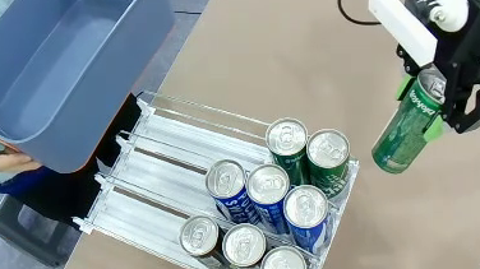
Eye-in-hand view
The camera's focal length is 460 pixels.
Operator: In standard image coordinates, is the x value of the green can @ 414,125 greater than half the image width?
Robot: yes
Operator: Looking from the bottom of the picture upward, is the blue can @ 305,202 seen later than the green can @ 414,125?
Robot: no
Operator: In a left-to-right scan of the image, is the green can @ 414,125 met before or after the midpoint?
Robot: after
